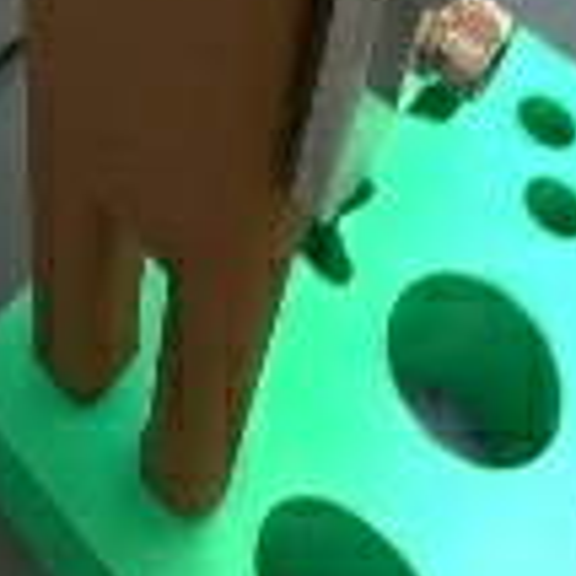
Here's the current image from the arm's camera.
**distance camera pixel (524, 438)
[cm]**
30 centimetres

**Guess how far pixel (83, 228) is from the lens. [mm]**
190 millimetres

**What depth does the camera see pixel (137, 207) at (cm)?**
17 centimetres

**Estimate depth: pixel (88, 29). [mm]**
149 millimetres

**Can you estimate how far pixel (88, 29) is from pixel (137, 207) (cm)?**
3 centimetres

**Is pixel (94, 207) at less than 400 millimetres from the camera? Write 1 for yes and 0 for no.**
1

